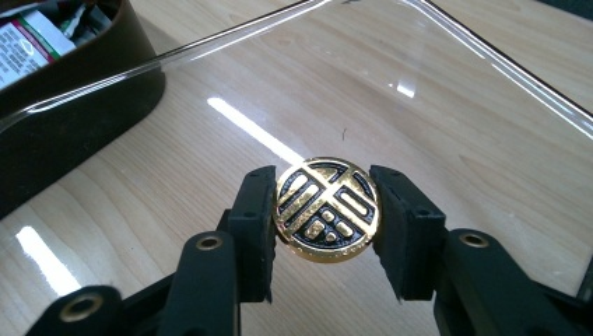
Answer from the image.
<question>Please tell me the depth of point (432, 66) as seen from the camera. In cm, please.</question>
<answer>Approximately 23.2 centimetres.</answer>
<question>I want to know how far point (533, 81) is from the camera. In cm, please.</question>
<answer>Approximately 22.3 centimetres.</answer>
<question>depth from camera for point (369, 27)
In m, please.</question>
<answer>Approximately 0.255 metres.</answer>
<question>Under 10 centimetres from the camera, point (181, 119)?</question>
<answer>No.</answer>
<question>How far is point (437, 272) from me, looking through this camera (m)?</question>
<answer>Approximately 0.074 metres.</answer>
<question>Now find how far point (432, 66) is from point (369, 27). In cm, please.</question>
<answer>Approximately 6.4 centimetres.</answer>
